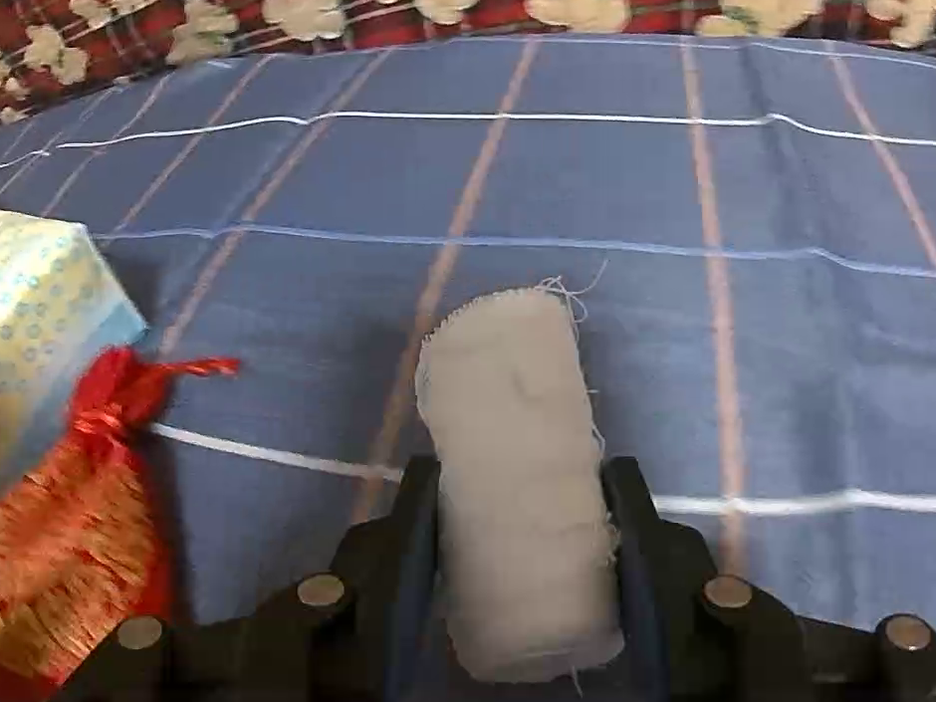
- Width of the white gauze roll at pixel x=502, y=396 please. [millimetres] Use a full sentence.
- From the image, the width of the white gauze roll at pixel x=502, y=396 is estimated at 29 millimetres.
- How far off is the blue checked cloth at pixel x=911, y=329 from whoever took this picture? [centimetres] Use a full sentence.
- The blue checked cloth at pixel x=911, y=329 has a depth from the camera of 16.4 centimetres.
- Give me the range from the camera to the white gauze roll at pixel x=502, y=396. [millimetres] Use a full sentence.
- The white gauze roll at pixel x=502, y=396 is at a depth of 116 millimetres.
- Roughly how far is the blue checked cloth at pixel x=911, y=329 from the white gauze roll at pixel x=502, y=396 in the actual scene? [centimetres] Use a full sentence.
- The actual distance between the blue checked cloth at pixel x=911, y=329 and the white gauze roll at pixel x=502, y=396 is close to 13.6 centimetres.
